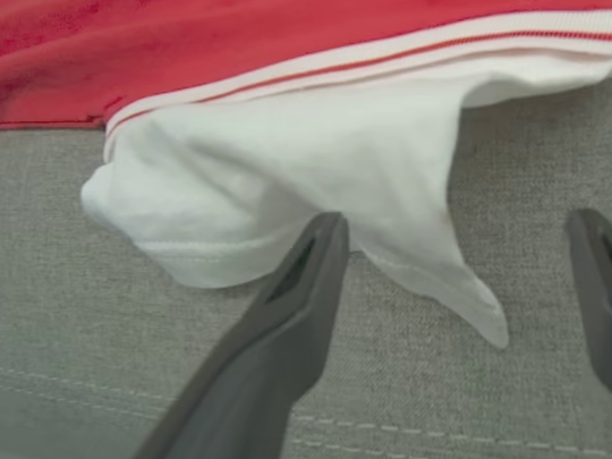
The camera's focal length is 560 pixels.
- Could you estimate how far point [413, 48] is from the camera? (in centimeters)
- Point [413, 48] sits 14.3 centimeters from the camera.
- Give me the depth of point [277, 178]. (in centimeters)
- Looking through the camera, point [277, 178] is about 14.4 centimeters away.
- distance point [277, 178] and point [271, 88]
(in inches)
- Point [277, 178] and point [271, 88] are 1.4 inches apart.
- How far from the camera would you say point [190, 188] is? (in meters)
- From the viewpoint of this photo, point [190, 188] is 0.167 meters away.
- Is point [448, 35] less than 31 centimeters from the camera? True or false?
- true
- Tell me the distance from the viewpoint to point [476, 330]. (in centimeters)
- In this image, the depth of point [476, 330] is roughly 13.6 centimeters.
